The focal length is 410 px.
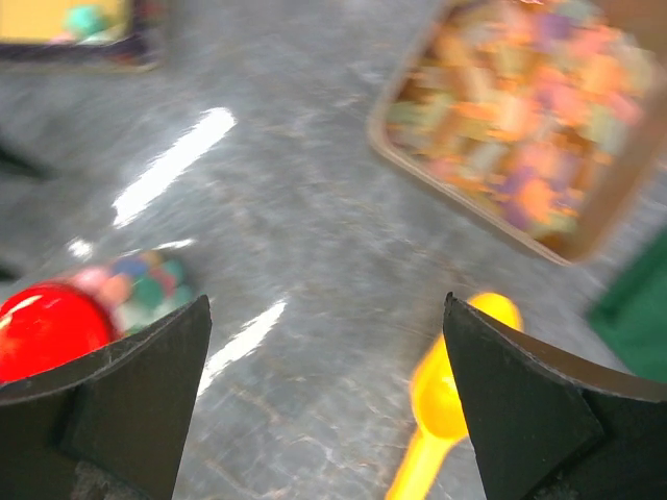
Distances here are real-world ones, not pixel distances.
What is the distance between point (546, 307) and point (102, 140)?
1.297 ft

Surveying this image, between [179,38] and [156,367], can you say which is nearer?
[156,367]

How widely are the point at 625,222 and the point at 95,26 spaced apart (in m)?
0.45

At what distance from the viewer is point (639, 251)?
34.1 cm

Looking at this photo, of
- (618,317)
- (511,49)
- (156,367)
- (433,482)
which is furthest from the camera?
(433,482)

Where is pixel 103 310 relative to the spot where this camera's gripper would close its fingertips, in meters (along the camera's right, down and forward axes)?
(-0.122, 0.012, 0.070)

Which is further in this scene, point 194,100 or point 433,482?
point 433,482

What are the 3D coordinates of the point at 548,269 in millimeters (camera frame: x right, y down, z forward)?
(184, 15, 343)

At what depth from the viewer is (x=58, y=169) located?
330 millimetres

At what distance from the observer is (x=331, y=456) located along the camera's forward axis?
0.36 metres

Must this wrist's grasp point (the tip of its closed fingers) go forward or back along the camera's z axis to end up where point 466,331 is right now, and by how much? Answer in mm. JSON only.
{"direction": "back", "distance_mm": 24}

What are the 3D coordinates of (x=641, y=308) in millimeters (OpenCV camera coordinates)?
(252, 47, 328)

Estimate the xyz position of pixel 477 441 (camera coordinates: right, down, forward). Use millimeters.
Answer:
(42, 54, 115)

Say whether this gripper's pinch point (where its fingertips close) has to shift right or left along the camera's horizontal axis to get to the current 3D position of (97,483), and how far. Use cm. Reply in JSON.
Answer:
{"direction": "left", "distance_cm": 4.3}

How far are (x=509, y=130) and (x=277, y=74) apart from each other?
188mm

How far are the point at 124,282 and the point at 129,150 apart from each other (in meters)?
0.12

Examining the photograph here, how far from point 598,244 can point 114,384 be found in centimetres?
30.5

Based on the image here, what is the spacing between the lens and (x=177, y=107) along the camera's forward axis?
0.33 m

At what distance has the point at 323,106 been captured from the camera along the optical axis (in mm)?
327

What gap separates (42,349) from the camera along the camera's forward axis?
201 millimetres

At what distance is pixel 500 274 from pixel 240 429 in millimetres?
262

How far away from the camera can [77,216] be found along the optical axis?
0.33m

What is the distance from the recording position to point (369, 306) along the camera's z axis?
0.34 meters

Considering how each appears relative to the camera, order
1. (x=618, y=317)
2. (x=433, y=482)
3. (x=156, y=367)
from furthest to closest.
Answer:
1. (x=433, y=482)
2. (x=618, y=317)
3. (x=156, y=367)

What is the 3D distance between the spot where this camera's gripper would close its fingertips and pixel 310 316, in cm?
20.0

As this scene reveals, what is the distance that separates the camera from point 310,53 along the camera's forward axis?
0.32 metres

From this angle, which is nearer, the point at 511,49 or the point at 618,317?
the point at 511,49
